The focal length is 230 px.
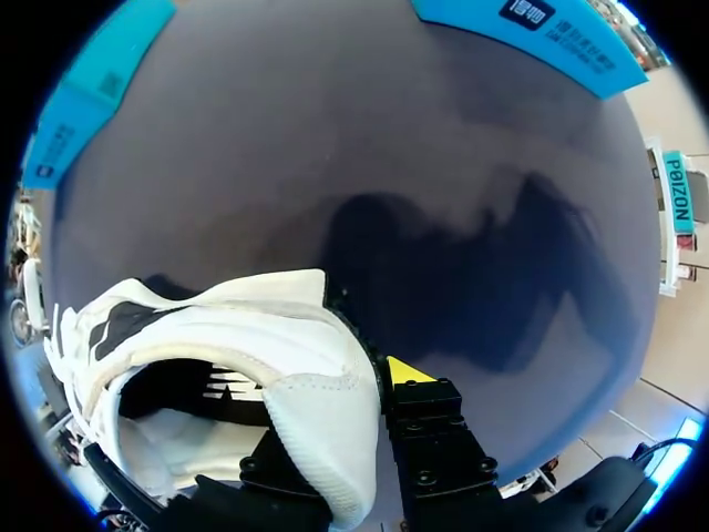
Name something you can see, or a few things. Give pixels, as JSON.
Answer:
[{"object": "heel collar", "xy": [316, 421]}]

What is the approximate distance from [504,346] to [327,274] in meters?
0.160

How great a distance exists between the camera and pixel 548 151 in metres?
0.157

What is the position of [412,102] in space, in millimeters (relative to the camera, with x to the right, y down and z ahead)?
(33, -132, 144)

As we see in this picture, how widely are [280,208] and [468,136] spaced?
0.499 feet

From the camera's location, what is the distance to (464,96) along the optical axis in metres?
0.146

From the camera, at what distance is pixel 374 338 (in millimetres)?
161

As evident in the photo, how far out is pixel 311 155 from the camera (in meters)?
0.143

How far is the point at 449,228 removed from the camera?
0.157 metres

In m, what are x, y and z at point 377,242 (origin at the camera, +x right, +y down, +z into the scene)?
(0.005, -0.020, 0.154)

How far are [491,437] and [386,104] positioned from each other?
33.7 centimetres

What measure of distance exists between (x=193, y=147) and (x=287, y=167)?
96 millimetres

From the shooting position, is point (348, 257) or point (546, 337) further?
point (546, 337)

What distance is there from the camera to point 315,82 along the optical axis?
13.6cm

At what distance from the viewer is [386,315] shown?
0.160 meters

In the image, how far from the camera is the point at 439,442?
0.057 meters

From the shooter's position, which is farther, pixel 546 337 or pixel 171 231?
pixel 546 337
